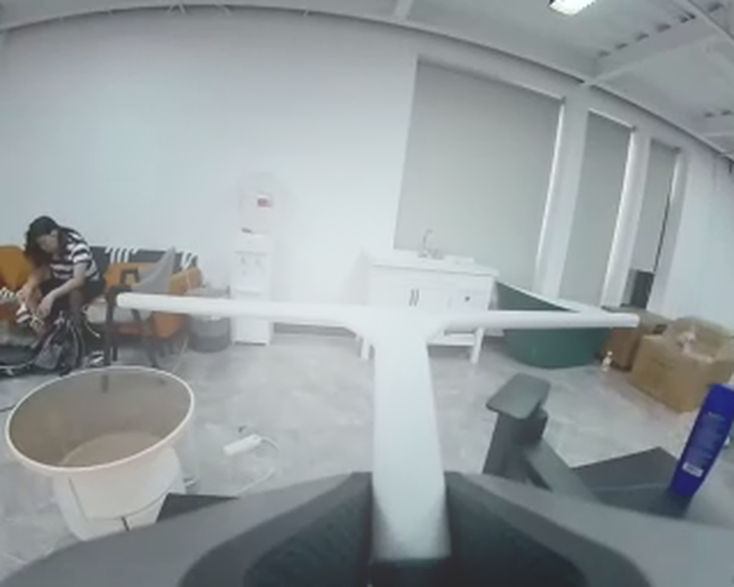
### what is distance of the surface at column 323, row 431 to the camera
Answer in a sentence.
It's about 5.5 feet away.

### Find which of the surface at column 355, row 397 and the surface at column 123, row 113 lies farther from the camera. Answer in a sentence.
My answer is the surface at column 123, row 113.

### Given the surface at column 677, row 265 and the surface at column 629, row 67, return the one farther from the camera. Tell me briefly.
The surface at column 677, row 265.

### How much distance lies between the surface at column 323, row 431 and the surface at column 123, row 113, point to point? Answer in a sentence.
That's roughly 9.3 feet.

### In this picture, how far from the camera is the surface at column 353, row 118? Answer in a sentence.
It's about 8.6 feet away.

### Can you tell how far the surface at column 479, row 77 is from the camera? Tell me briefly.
Looks like 8.9 feet.

